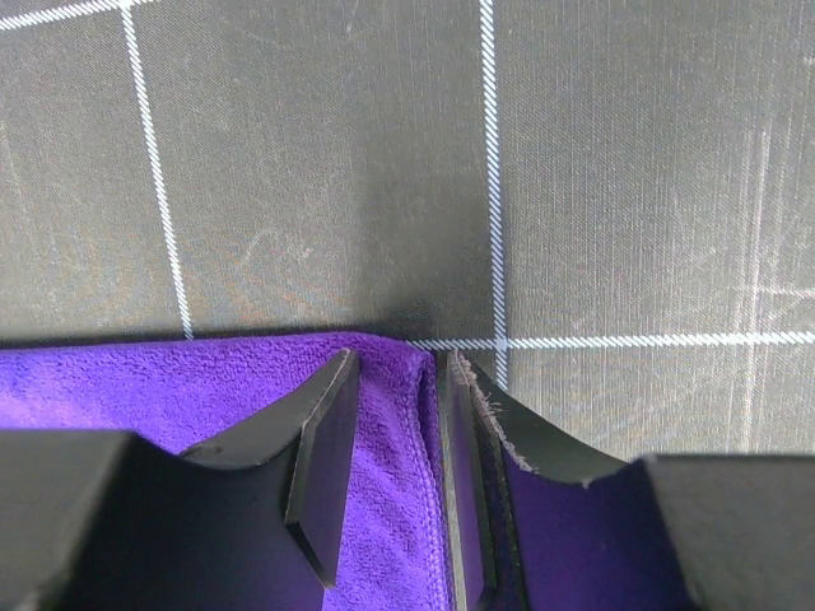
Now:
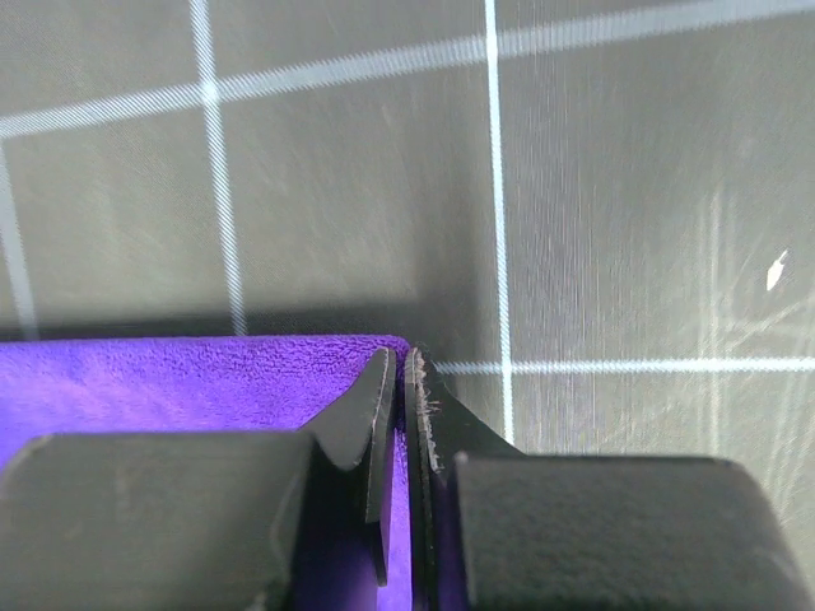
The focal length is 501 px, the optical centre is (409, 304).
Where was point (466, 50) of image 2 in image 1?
out of view
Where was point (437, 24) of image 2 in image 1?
out of view
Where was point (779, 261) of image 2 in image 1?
out of view
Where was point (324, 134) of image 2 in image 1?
[271, 61]
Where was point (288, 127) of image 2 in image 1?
[227, 55]
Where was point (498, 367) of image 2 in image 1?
[491, 345]
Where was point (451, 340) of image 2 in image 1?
[436, 314]
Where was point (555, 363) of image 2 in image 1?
[559, 339]
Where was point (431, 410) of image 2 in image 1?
on the gripper
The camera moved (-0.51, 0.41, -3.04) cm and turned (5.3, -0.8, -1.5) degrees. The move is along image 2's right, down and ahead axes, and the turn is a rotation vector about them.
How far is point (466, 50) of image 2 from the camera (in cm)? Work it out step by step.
Same point in image 1: out of view, so can't triangulate
Estimated depth ≈ 16.3 cm
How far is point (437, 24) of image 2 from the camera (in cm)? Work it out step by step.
Same point in image 1: out of view, so can't triangulate
Estimated depth ≈ 16.3 cm
